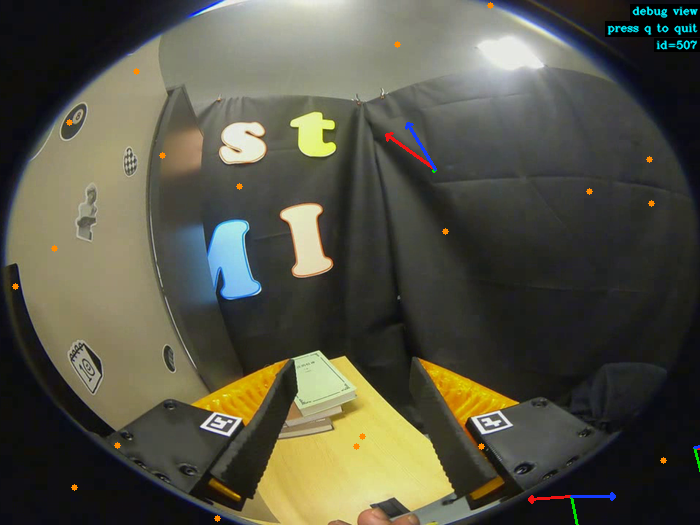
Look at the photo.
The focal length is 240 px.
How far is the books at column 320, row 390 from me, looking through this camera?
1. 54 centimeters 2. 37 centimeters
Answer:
1
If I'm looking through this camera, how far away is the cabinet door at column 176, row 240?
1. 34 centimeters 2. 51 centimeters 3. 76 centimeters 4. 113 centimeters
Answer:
1
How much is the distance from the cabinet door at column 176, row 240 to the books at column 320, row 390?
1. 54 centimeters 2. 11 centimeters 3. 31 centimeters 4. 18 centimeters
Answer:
1
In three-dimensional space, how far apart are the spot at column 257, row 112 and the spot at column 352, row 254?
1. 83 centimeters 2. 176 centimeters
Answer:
1
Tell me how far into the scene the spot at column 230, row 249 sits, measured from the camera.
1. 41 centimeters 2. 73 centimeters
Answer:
2
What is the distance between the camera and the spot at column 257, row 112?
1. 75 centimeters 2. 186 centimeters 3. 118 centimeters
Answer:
1
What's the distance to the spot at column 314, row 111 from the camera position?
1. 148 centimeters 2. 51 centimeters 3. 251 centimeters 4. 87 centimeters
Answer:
4
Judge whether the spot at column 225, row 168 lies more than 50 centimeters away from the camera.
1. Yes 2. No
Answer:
1
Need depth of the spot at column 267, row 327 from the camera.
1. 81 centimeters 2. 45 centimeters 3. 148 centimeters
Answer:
1
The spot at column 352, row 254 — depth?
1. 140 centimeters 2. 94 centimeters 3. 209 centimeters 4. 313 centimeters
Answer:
2
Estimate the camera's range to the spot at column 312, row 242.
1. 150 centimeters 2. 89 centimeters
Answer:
2
